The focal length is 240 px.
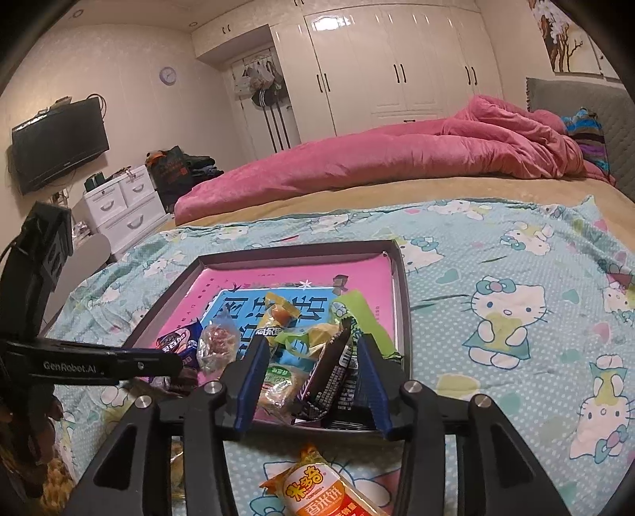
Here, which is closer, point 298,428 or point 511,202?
point 298,428

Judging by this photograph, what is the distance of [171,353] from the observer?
0.16 metres

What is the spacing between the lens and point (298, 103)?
6.860 feet

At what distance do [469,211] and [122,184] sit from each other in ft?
5.63

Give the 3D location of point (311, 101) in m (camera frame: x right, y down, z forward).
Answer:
(-0.038, -1.834, 2.061)

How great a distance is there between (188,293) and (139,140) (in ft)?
6.73

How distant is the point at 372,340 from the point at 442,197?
1.449 feet

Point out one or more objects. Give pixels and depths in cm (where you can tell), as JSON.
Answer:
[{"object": "bed", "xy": [495, 254], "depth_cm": 24.7}, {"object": "rice-cracker packet", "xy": [320, 488]}]

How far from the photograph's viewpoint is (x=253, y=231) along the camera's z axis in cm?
47.7

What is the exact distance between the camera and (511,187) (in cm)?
43.2

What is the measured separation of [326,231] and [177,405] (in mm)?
373

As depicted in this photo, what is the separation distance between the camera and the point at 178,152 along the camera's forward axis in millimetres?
1636

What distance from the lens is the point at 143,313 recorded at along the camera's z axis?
330 mm

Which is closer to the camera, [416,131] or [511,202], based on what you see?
[511,202]

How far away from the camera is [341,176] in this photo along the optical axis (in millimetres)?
578

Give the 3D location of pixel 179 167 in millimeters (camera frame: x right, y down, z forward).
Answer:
(-1125, -921, 1656)

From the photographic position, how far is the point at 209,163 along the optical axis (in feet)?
6.54

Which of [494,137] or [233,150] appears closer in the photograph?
[494,137]
